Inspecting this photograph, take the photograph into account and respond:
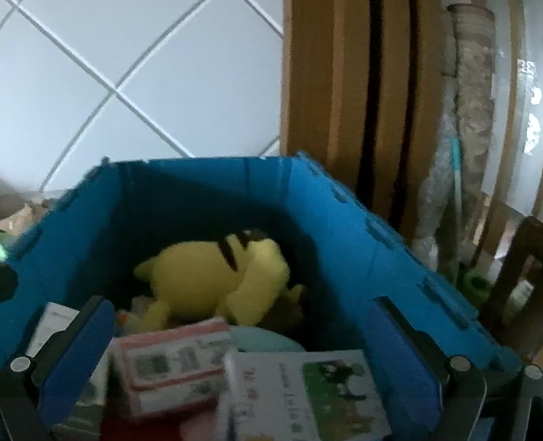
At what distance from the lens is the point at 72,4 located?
497 millimetres

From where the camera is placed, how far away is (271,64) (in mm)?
743

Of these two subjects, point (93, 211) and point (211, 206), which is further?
point (211, 206)

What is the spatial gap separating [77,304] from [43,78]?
632 millimetres

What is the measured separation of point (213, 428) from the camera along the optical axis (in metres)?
0.210

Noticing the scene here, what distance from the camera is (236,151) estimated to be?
820 mm

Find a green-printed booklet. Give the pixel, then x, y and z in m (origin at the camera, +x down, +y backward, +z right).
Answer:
(310, 400), at (0.157, -0.229, 0.037)

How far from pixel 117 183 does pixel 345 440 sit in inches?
22.09

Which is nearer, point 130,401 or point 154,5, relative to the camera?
point 130,401

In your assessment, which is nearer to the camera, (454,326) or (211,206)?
(454,326)

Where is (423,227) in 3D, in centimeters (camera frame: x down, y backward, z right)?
(2.8, -95.6, 52.7)

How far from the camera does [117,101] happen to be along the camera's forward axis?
660 mm

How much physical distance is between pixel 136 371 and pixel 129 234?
1.395 feet

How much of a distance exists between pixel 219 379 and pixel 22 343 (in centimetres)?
19.1

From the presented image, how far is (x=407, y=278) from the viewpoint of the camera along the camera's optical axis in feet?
0.839

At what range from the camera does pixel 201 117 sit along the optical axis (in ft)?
2.460

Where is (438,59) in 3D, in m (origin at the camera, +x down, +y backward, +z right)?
(-0.474, -0.721, 0.519)

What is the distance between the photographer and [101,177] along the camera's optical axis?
46.3 cm
